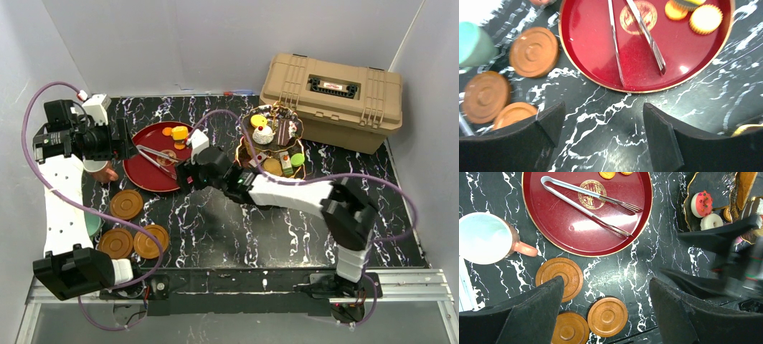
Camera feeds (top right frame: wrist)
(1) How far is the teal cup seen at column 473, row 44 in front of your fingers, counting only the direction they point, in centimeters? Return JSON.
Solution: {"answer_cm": 16.4}
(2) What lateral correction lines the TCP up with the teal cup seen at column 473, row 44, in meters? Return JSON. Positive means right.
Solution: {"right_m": -0.244}
